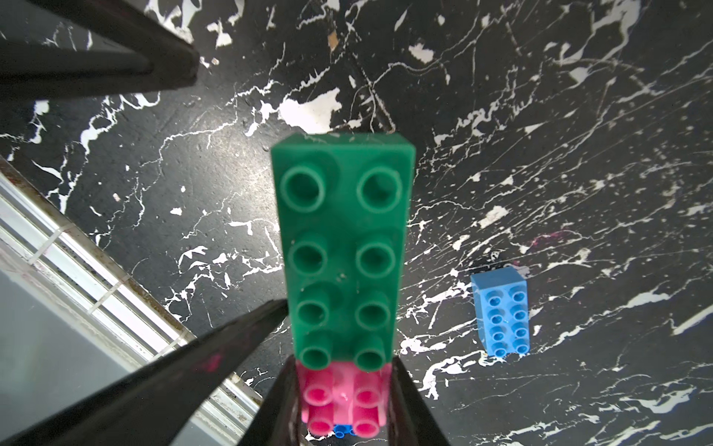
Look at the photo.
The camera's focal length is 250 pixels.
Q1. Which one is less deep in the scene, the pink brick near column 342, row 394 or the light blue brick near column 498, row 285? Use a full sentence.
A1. Looking at the pink brick near column 342, row 394 and the light blue brick near column 498, row 285, the camera sits closer to the pink brick.

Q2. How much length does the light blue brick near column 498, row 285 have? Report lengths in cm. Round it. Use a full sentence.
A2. The longest measurement of the light blue brick near column 498, row 285 is around 7 centimeters.

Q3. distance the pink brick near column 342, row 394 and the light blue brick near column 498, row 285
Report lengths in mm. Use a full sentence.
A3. Taking depth into account, the pink brick near column 342, row 394 and the light blue brick near column 498, row 285 are 149 millimeters apart.

